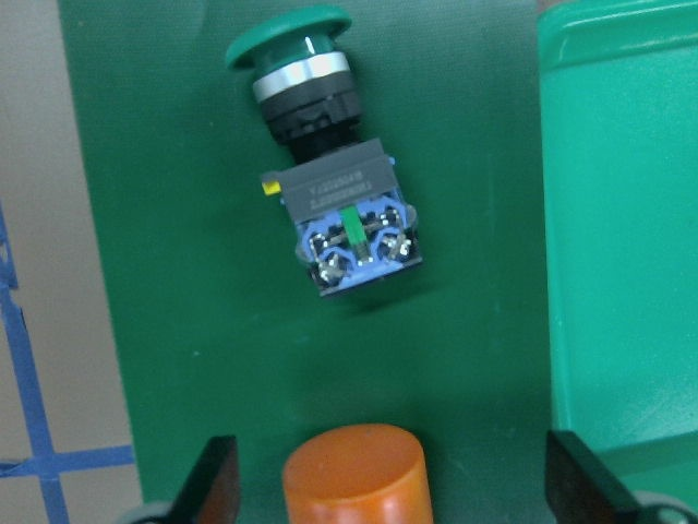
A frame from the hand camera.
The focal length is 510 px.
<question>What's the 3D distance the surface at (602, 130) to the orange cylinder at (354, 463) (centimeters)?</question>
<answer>18.8 centimeters</answer>
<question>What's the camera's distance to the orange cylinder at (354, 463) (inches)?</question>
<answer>6.2 inches</answer>
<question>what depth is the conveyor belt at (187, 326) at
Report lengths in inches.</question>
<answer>6.6 inches</answer>
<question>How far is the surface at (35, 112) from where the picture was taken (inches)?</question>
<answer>8.8 inches</answer>
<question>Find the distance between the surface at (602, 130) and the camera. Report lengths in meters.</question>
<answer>0.237 meters</answer>
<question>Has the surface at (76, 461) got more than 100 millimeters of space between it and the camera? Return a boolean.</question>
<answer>true</answer>
